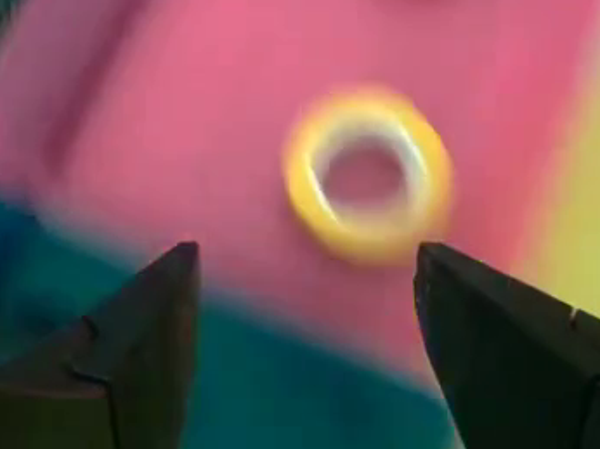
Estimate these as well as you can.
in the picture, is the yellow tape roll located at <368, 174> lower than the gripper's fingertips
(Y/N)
N
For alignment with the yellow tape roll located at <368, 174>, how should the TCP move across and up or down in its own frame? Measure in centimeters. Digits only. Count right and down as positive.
[3.7, 2.6]
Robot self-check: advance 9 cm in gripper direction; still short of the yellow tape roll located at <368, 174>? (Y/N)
Y
